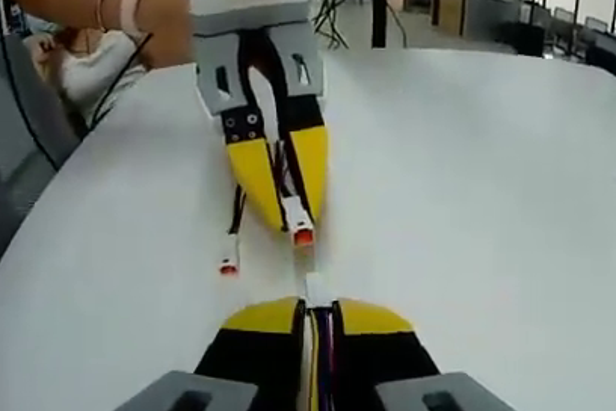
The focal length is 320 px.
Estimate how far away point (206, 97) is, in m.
0.175
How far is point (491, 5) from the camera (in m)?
3.782
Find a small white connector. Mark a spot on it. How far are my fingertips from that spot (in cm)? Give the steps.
Where the fingertips would meet: at (337, 290), depth ≈ 12.8 cm
Small white connector: at (298, 219), depth ≈ 15.4 cm
Forward = object depth - fingertip depth = 15.4 - 12.8 = 2.6 cm
Right of the fingertips ≈ -1.8 cm
Down from the fingertips ≈ -2.6 cm
Total distance = sqrt(forward^2 + right^2 + down^2) = sqrt(2.6^2 + (-1.8)^2 + (-2.6)^2) = 4.1 cm
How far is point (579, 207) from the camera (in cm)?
19.1
